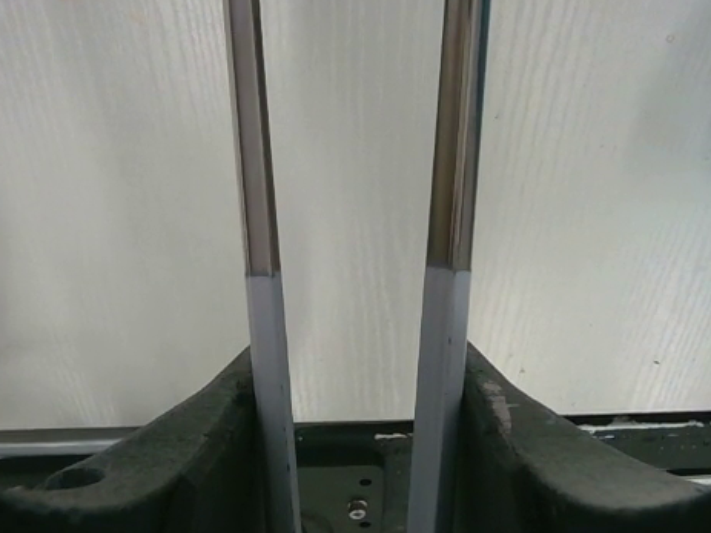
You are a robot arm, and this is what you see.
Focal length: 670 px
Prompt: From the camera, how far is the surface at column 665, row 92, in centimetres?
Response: Its depth is about 21.5 cm.

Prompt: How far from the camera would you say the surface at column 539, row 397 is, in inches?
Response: About 12.3 in from the camera.

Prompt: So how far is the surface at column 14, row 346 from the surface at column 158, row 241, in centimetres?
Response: I get 8.8 cm.

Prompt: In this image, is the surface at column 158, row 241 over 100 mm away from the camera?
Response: Yep

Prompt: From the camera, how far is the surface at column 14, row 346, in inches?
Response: Its depth is about 11.0 in.

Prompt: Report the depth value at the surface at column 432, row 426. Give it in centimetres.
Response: Estimated at 10.7 cm.

